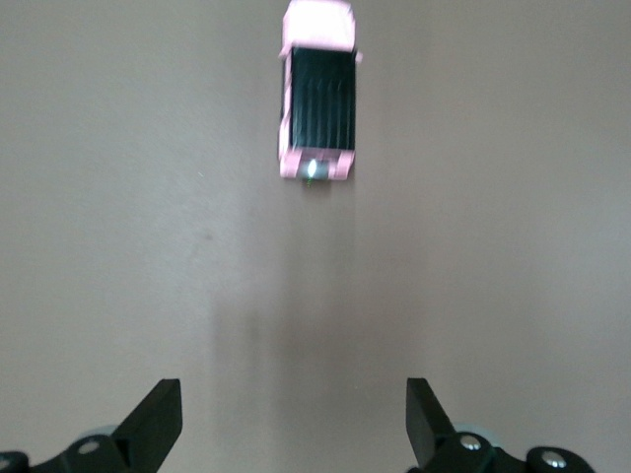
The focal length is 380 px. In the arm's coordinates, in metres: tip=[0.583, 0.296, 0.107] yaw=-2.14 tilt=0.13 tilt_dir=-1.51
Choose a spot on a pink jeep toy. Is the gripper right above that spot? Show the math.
Pink jeep toy: pixel (316, 135)
Going straight down, the gripper lands at: (288, 324)
Offset right in the picture: about 0.021 m
Offset up in the picture: about 0.131 m
Picture right, in the arm's axes = (cos(yaw), sin(yaw)) = (cos(-2.14), sin(-2.14)) = (-0.539, -0.842)
Picture up, in the arm's axes = (-sin(yaw), cos(yaw)) = (0.842, -0.539)
Move = offset right * picture right + offset up * picture up = 0.021 * (-0.539, -0.842) + 0.131 * (0.842, -0.539) = (0.099, -0.088) m
Goal = tip + move = (0.583, 0.296) + (0.099, -0.088) = (0.682, 0.208) m
Distance to move = sqrt(0.099^2 + (-0.088)^2) = 0.132 m
Lined up (within 0.02 m)? 0.132 >= 0.02, so no
